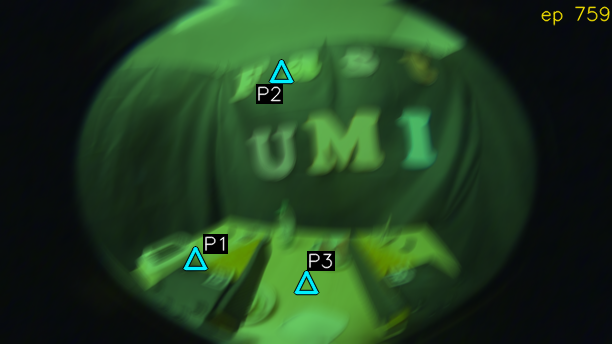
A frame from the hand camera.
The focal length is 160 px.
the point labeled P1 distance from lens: 315 millimetres.
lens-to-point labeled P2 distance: 810 millimetres.
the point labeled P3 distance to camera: 410 millimetres.
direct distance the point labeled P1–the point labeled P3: 366 millimetres.
